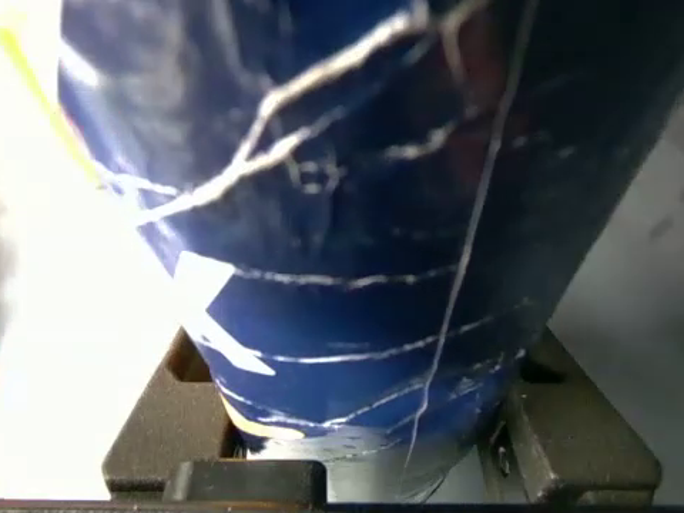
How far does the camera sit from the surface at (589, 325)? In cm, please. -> 20.5
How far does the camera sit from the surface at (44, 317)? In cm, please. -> 23.0
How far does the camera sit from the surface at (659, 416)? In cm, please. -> 18.7
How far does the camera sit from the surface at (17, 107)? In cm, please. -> 31.7
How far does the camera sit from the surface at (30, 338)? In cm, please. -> 22.4
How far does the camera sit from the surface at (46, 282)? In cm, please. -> 24.1
